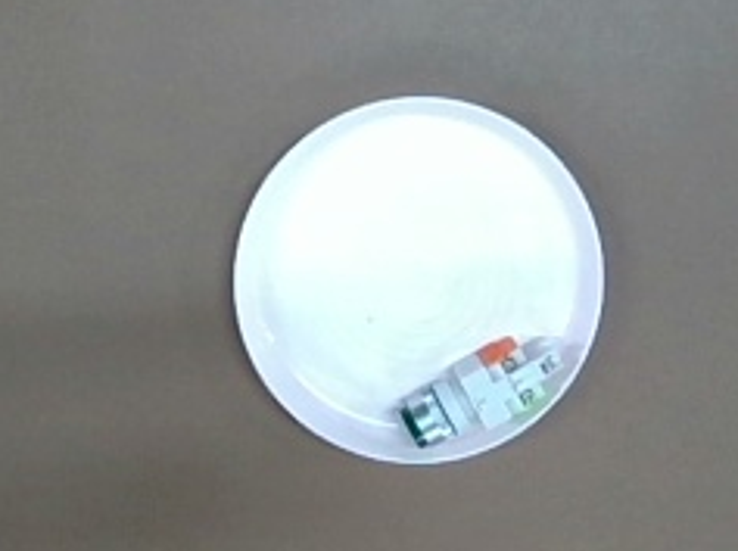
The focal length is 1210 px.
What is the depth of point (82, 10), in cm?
60.6
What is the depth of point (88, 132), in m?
0.614
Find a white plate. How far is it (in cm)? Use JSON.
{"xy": [378, 259], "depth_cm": 61.8}
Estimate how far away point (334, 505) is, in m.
0.637
